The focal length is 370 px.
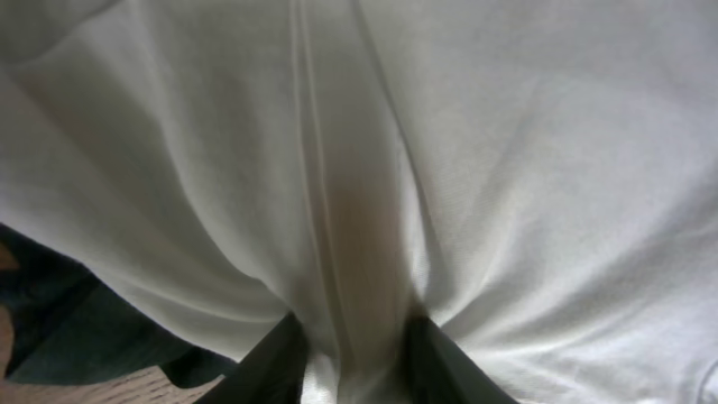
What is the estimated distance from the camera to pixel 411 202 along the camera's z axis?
7.6 centimetres

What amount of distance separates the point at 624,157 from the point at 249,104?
75mm

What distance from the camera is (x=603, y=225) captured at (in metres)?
0.08

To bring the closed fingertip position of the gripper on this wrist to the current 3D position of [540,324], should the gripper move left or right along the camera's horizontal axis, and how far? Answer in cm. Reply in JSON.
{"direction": "right", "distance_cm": 4.3}

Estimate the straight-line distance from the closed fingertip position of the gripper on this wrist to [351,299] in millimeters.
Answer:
17

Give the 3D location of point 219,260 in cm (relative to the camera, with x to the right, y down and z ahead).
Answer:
(-3.3, 1.5, 8.9)

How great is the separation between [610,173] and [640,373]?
53mm

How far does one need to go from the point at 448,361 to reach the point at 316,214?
39 millimetres

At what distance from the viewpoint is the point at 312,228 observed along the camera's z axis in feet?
0.26

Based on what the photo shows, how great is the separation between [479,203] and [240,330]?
6.7 centimetres

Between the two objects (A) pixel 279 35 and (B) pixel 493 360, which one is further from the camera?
(B) pixel 493 360

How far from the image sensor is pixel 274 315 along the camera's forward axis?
92 mm

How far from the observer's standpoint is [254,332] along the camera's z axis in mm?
94

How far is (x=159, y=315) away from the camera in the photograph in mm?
93

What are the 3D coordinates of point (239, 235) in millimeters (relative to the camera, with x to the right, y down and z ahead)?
(-27, 8, 83)

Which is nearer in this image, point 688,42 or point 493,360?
point 688,42

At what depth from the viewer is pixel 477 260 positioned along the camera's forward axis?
0.08m

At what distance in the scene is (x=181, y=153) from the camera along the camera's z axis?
7.8 cm

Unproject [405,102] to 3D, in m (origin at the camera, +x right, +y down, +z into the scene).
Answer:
(0.010, -0.019, 0.070)

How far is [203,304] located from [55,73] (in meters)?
0.06

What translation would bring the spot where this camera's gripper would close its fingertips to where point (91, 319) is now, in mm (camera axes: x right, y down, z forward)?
(-69, -4, 0)

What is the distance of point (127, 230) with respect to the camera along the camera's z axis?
86 mm

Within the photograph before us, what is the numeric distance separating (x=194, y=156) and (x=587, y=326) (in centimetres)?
9.7
